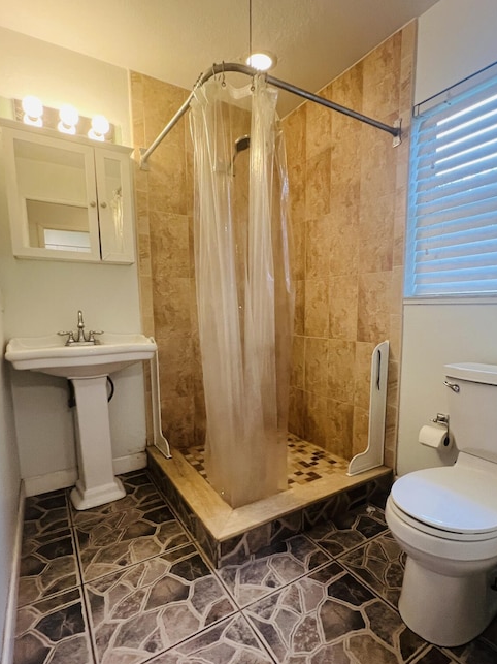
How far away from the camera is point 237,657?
3.46ft

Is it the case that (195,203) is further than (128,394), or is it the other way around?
(128,394)

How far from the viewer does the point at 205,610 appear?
48.9 inches

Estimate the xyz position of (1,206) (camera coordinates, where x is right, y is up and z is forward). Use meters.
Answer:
(-1.30, 0.65, 2.03)

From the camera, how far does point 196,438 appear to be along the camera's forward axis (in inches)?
99.2

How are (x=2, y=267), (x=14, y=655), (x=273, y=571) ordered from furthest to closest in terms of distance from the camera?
(x=2, y=267), (x=273, y=571), (x=14, y=655)

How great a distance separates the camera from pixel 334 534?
163cm

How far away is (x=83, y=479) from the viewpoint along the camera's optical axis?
2082 mm

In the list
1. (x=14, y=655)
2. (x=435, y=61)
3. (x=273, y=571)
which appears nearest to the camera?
(x=14, y=655)

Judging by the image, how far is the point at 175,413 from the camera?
2479mm

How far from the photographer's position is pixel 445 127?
165 centimetres

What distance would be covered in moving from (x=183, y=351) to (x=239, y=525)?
51.1 inches

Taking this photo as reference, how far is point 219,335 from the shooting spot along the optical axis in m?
1.59

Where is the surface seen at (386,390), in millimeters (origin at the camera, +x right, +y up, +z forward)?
(783, -339, 1889)

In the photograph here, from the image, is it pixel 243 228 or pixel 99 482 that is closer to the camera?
pixel 243 228

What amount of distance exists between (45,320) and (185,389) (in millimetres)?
939

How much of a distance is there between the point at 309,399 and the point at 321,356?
0.35 meters

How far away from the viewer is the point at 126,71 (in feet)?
7.59

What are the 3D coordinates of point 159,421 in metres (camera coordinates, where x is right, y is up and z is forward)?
(-0.58, -0.61, 2.32)

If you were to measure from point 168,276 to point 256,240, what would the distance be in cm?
109

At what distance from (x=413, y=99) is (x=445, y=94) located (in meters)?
0.18

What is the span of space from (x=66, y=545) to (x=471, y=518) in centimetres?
176

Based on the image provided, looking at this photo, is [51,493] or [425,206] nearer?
[425,206]
